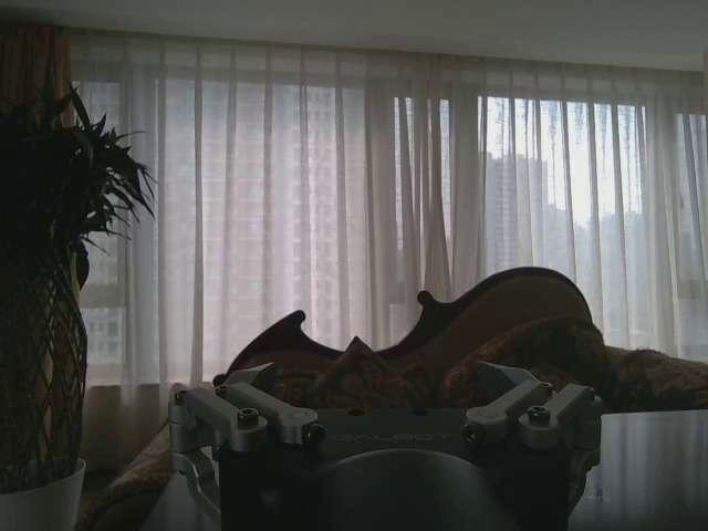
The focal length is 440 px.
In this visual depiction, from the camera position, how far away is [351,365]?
5.042ft

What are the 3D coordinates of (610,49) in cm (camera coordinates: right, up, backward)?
(137.7, 118.6, -231.6)

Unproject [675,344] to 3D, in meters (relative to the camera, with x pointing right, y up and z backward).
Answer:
(2.011, -0.473, -2.690)

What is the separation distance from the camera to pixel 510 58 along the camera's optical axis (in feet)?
8.099

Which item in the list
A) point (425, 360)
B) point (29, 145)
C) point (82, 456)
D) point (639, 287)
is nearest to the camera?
point (29, 145)

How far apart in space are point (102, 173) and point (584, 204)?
258.5cm

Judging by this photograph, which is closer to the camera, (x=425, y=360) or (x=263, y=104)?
(x=425, y=360)

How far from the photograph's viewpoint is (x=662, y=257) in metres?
2.714

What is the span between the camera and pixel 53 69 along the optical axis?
7.007 feet

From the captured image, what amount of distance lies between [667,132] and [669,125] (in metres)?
0.047

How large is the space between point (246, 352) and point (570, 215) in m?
2.083

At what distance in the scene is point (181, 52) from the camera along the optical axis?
2349mm

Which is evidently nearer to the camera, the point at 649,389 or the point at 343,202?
the point at 649,389

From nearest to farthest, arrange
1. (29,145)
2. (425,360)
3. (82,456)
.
(29,145) → (425,360) → (82,456)

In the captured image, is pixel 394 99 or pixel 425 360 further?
pixel 394 99

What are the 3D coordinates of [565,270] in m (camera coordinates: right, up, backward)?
(1.278, -0.006, -2.614)

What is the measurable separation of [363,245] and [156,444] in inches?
61.92

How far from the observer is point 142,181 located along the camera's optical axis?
2291 millimetres

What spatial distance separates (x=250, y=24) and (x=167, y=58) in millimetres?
547

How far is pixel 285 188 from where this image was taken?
2.404 metres

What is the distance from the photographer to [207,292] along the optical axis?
91.40 inches

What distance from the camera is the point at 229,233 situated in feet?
7.712

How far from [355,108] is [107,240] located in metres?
1.526
